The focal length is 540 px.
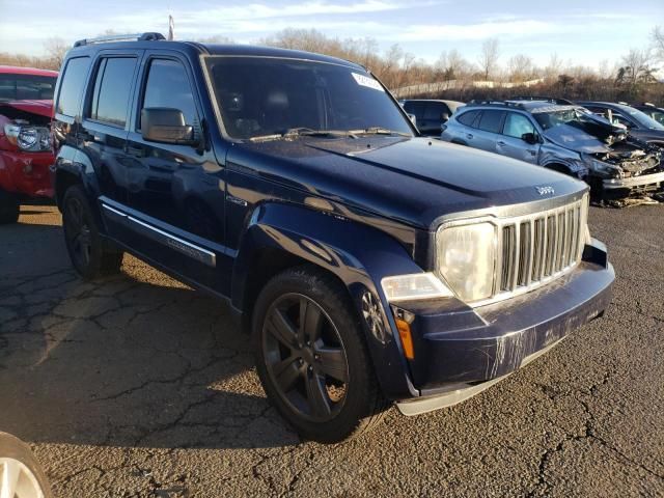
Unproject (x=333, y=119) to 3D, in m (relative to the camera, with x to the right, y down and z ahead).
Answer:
(0.01, -0.88, 3.72)

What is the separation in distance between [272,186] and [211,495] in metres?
1.49

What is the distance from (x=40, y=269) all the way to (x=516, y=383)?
4482mm

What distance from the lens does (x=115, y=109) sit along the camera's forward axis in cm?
418

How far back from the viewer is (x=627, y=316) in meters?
4.39

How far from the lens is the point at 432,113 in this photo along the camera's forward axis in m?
17.1

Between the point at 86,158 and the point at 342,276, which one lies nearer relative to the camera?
the point at 342,276

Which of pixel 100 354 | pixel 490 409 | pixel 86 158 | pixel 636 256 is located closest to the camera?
pixel 490 409

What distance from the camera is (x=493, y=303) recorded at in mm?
2473

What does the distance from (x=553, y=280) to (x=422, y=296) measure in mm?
959

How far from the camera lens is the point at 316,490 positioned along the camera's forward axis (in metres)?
2.43

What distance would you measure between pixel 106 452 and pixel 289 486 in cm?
94

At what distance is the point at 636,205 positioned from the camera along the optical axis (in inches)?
371

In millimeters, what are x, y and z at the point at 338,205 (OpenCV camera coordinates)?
(31, -199, 2516)

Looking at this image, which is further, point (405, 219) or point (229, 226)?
point (229, 226)

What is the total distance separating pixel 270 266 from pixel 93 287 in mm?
2578

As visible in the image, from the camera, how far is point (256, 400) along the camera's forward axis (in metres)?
3.14

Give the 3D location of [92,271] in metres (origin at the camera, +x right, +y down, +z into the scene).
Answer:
(-2.12, 0.20, 4.83)

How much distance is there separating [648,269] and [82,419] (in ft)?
18.0

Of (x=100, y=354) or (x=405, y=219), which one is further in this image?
(x=100, y=354)

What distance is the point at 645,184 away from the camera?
908cm

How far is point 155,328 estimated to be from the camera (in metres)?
4.06

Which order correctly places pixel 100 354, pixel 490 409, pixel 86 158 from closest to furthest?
pixel 490 409 → pixel 100 354 → pixel 86 158
